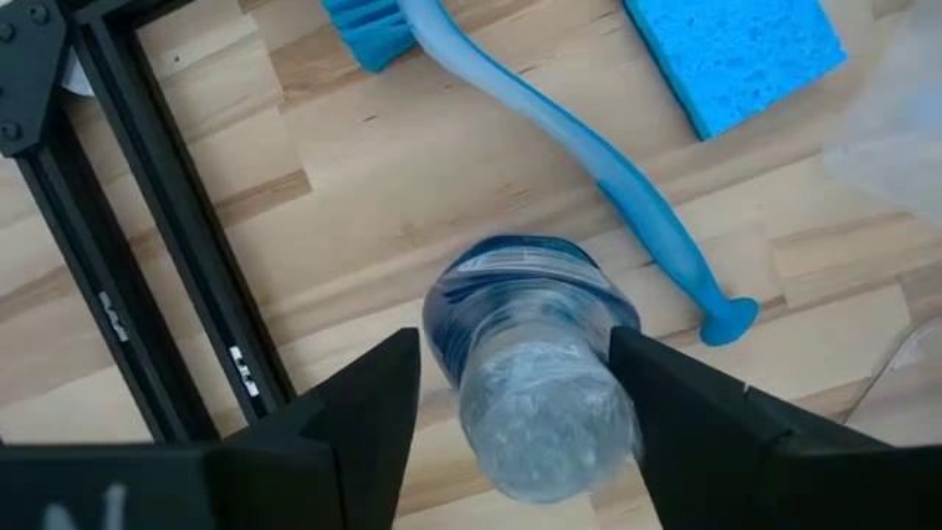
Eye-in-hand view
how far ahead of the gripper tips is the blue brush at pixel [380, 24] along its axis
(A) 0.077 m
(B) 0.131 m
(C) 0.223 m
B
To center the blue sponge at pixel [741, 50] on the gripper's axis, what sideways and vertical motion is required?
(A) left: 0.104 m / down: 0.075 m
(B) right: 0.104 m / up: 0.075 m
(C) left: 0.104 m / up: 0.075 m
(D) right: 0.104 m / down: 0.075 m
B
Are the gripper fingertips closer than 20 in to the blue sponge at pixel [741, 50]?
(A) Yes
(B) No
A
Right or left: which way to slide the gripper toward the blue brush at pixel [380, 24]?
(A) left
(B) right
A
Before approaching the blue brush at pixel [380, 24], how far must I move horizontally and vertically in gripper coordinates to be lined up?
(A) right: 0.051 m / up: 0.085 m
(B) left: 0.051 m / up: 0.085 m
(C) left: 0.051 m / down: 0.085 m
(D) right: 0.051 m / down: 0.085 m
B
